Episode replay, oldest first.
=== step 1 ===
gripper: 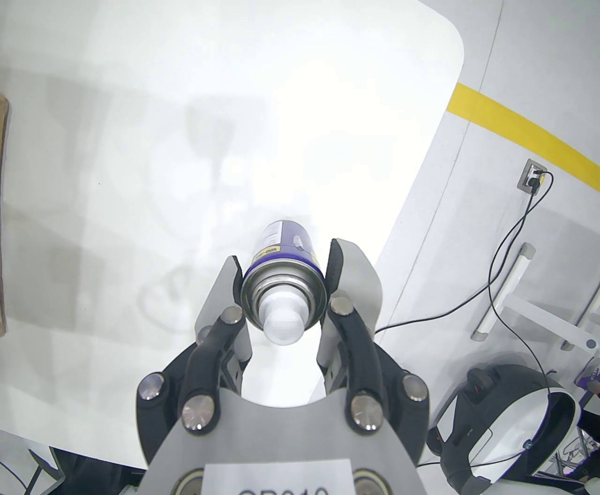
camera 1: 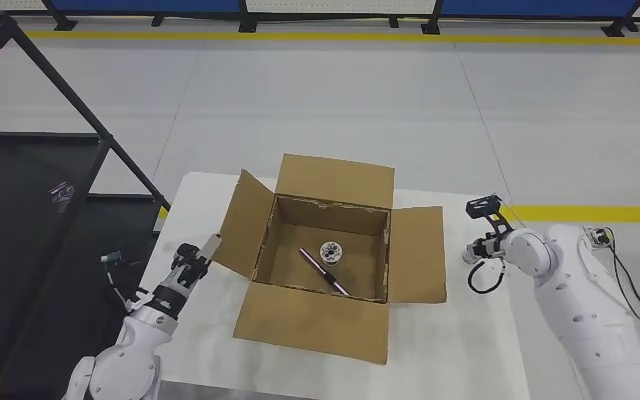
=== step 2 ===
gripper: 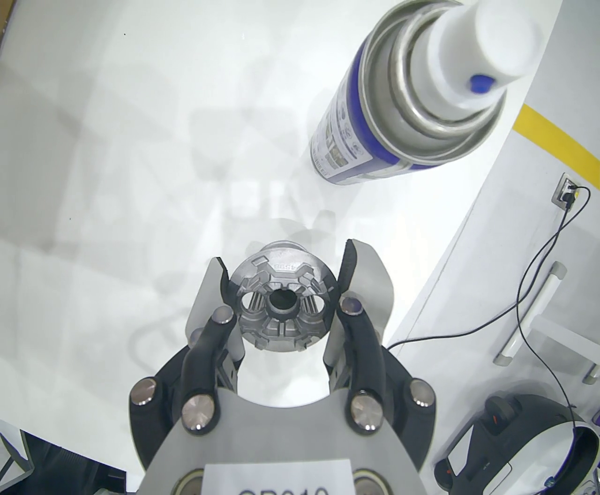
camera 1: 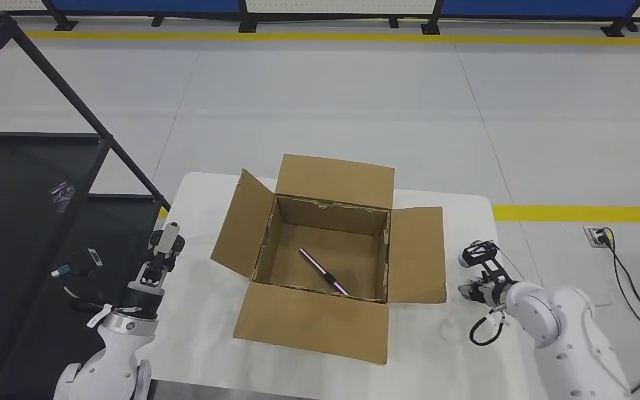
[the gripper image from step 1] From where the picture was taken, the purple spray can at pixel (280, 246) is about 11 cm away.
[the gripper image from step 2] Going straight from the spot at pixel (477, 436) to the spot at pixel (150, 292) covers 137 cm.
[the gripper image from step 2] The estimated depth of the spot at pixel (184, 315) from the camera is 19 cm.
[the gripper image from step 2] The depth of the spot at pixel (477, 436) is 91 cm.
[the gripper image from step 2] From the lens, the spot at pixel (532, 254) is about 78 cm away.
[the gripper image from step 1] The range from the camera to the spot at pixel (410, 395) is 7 cm.
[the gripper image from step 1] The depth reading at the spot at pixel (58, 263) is 20 cm.
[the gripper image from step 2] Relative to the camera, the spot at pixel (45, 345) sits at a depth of 18 cm.
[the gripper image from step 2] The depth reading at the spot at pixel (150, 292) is 18 cm.
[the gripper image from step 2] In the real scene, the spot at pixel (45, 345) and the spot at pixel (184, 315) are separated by 13 cm, point to point.
